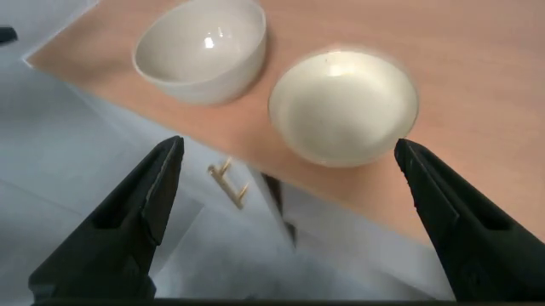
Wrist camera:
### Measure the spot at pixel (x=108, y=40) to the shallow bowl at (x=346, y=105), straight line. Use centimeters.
That's roughly 41.8 centimetres.

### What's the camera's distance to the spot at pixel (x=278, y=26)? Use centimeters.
Looks like 40.7 centimetres.

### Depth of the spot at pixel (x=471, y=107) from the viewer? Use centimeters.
27.7 centimetres, roughly.

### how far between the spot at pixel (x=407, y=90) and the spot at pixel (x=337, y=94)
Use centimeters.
Estimated: 6.9 centimetres.

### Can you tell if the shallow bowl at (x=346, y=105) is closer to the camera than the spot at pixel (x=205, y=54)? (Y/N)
Y

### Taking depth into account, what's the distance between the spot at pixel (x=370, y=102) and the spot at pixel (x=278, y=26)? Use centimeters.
20.1 centimetres

